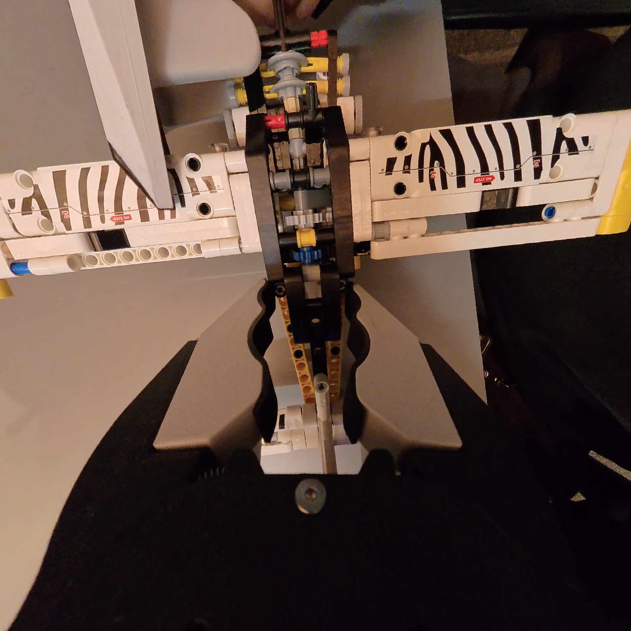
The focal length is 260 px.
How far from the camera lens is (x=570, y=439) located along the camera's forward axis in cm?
26.2

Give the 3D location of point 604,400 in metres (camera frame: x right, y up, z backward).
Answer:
(0.203, -0.059, -0.186)

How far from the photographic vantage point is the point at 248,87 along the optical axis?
0.385 ft

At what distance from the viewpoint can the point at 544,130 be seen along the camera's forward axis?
101 mm

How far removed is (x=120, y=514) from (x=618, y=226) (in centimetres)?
19.4

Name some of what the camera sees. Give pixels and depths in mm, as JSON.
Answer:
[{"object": "white tabletop", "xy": [102, 358], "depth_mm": 204}, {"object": "toy-brick aeroplane model", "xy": [307, 191], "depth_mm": 110}]

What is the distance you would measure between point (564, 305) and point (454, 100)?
0.233m

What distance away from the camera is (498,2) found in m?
0.246

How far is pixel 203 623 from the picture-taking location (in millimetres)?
37

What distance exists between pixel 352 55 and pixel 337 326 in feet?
0.699

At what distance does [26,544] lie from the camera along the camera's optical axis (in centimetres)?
20.7

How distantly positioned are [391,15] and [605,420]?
0.377 metres

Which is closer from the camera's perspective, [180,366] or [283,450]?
[180,366]

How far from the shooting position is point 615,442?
0.243 meters

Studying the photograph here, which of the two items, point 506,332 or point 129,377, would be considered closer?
point 129,377

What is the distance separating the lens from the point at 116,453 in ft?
0.199

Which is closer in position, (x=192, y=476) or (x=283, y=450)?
(x=192, y=476)

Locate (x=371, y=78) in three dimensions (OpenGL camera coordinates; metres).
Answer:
(0.042, 0.178, -0.199)
